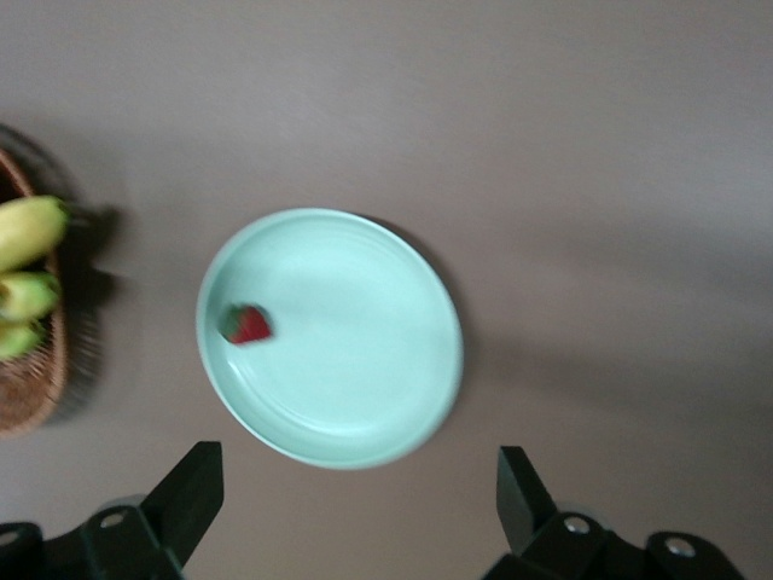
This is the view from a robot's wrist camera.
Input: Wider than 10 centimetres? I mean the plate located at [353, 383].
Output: Yes
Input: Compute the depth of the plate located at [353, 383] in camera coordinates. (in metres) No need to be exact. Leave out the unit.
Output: 0.37
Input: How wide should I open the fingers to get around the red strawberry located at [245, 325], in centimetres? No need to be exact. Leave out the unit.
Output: 3
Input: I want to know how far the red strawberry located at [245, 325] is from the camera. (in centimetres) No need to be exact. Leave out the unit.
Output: 35
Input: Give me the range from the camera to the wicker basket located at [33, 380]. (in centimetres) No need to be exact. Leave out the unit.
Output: 42
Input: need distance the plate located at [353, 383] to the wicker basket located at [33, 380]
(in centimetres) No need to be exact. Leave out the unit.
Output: 30
